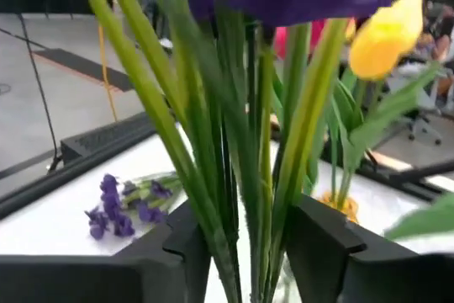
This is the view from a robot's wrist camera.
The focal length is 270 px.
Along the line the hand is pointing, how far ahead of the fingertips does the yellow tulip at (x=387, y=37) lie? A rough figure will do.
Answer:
10 cm
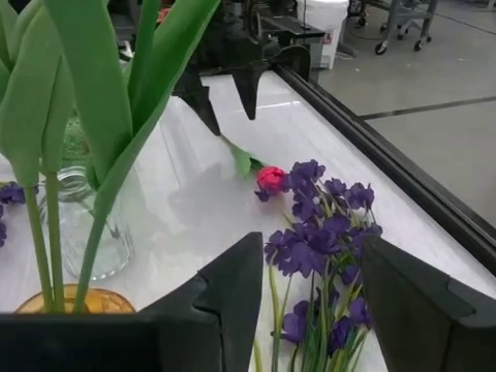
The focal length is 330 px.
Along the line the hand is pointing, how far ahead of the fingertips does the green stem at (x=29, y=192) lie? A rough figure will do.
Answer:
4 cm
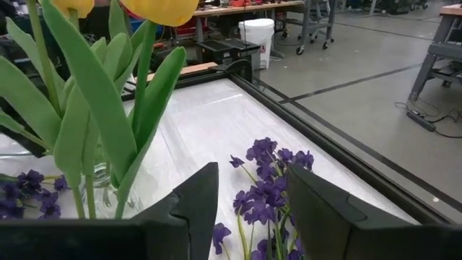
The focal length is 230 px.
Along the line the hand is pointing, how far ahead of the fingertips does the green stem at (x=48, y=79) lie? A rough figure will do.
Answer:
5 cm
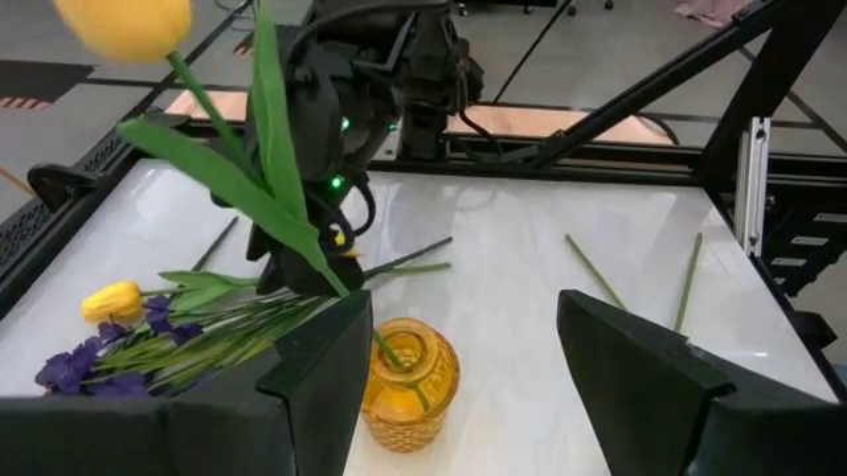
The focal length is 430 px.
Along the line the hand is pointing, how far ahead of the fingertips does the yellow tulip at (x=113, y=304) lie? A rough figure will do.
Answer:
23 cm
